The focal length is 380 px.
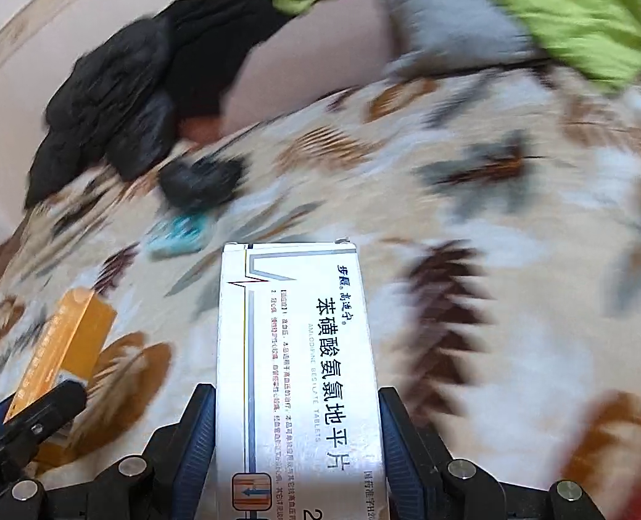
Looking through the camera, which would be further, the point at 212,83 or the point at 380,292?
the point at 212,83

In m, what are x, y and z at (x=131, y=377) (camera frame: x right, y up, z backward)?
(-0.156, -0.095, -0.274)

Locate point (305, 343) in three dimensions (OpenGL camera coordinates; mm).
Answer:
(-5, -27, -119)

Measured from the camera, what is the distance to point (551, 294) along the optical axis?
0.679 feet

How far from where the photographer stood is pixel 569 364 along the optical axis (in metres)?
0.17

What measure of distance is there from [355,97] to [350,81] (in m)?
0.10

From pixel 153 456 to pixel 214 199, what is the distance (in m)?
0.33

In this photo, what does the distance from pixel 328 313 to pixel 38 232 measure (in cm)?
79.6

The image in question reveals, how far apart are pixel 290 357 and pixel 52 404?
0.13 meters

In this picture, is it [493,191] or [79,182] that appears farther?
[79,182]

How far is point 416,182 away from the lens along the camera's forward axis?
1.128 ft

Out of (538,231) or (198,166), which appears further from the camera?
(198,166)

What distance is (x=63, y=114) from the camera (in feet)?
2.19

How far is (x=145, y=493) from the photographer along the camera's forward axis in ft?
0.21

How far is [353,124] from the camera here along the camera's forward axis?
501 mm

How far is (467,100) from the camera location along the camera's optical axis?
466 mm

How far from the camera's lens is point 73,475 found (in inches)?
8.24
